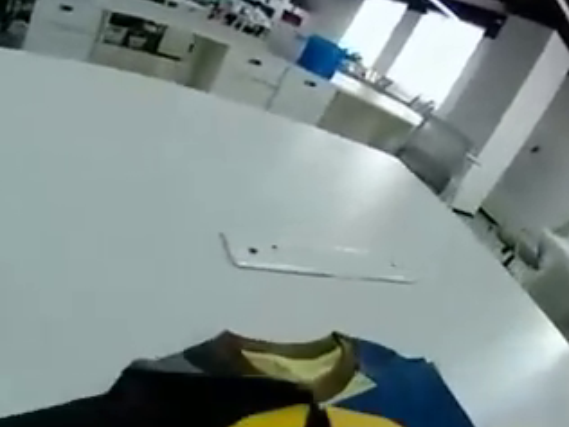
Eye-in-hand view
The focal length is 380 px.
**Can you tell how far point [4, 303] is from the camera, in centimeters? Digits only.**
22.5

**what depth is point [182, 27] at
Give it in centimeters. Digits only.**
205.9

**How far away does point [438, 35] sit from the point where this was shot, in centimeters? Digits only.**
555.2

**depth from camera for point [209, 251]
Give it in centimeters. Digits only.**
39.5

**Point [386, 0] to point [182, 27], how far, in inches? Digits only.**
230.9

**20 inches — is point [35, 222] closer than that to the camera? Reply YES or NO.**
YES

